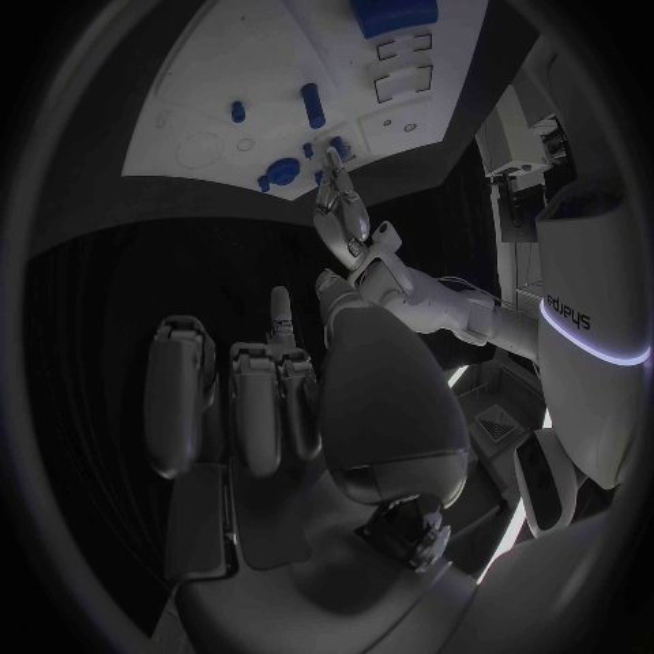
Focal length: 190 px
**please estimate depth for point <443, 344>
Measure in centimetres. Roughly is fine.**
~128 cm

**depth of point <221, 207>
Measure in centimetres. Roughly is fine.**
~34 cm

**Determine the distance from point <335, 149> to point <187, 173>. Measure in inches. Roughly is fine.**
~9 in

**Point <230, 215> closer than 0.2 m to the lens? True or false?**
False

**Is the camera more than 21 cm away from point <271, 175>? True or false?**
True

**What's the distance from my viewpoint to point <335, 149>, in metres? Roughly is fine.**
~0.23 m

